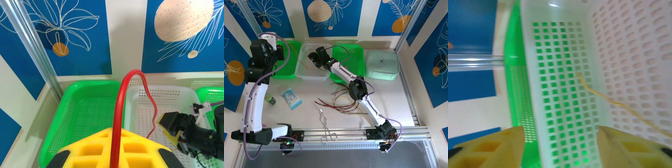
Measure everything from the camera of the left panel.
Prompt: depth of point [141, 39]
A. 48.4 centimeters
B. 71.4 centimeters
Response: A.

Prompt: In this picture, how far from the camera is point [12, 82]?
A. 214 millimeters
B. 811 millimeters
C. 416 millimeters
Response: C.

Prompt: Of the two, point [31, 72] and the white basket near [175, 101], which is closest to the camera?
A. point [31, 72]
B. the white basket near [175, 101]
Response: A.

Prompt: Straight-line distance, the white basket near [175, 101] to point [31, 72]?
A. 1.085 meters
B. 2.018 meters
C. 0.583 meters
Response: C.

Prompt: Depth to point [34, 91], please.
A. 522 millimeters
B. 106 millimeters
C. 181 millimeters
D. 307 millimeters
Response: A.

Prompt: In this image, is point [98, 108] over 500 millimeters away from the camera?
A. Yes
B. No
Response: A.

